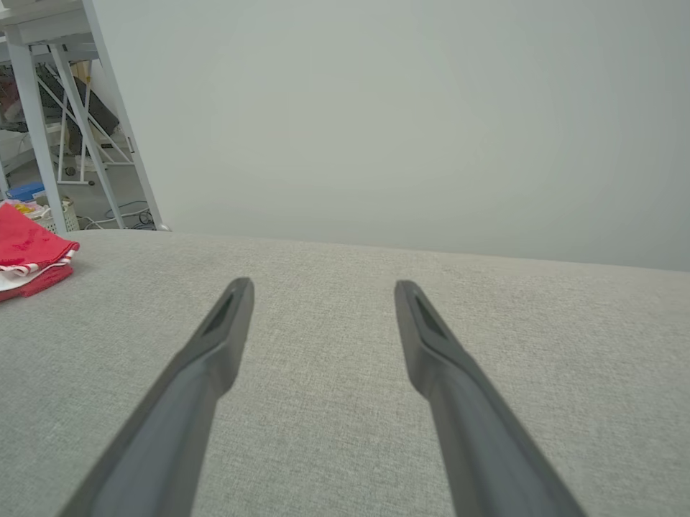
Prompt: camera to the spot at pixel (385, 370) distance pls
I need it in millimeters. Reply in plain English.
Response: 263 millimetres, roughly.

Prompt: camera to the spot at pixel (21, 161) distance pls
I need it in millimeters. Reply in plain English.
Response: 2273 millimetres, roughly.

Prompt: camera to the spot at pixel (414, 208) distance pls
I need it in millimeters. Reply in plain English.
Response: 637 millimetres, roughly.

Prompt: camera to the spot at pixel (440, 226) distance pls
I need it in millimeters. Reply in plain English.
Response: 640 millimetres, roughly.

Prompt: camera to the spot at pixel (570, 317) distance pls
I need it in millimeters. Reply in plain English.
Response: 314 millimetres, roughly.

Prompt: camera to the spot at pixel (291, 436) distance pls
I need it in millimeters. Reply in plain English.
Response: 219 millimetres, roughly.

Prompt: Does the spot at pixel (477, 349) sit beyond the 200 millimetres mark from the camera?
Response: yes

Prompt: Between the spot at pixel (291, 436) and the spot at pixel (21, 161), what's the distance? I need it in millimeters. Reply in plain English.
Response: Straight line: 3188 millimetres.

